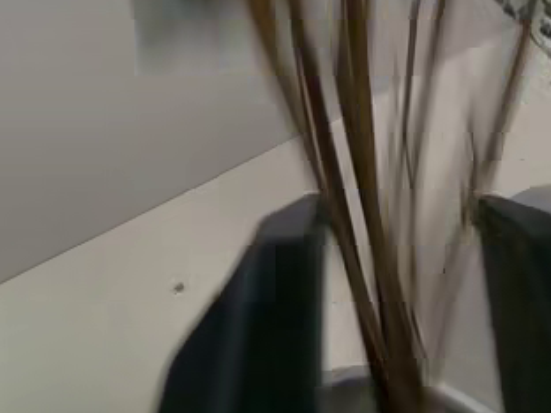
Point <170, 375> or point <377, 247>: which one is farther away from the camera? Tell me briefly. Point <377, 247> lies farther out.
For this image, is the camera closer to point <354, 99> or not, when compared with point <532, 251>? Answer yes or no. No.
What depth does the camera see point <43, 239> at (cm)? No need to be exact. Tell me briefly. 36 cm, roughly.
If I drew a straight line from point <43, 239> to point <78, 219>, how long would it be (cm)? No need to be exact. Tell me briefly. It comes to 2 cm.
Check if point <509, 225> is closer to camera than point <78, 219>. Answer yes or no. Yes.
